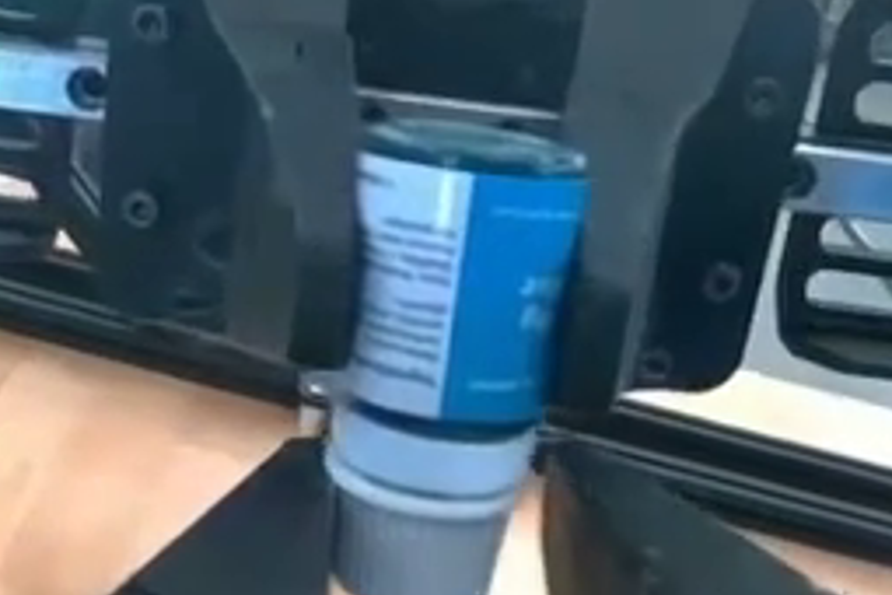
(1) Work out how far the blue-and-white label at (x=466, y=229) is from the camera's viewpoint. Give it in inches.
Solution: 4.0
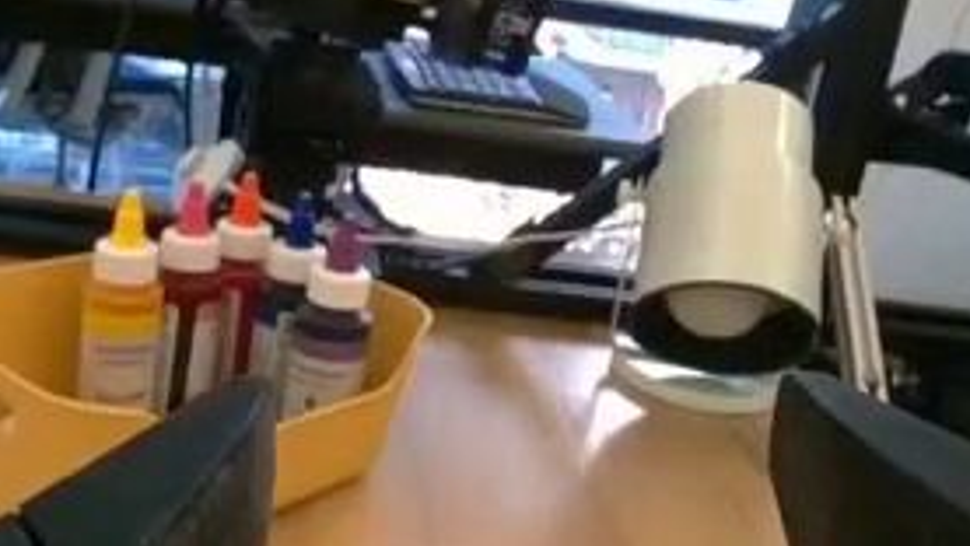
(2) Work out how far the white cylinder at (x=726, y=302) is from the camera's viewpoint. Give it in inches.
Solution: 25.2
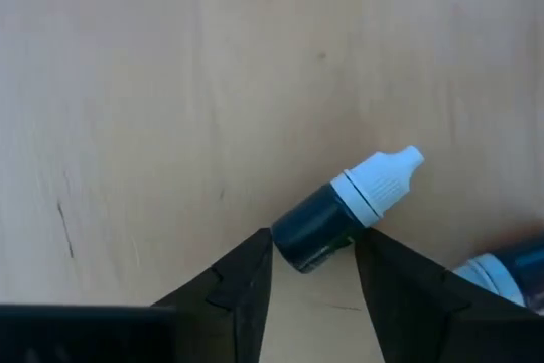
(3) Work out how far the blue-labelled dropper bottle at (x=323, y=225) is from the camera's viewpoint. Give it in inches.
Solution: 3.4
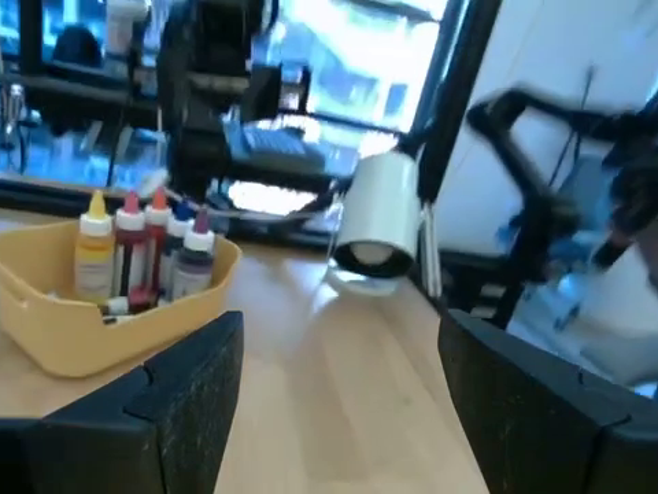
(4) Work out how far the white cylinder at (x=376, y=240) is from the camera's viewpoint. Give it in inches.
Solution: 21.1
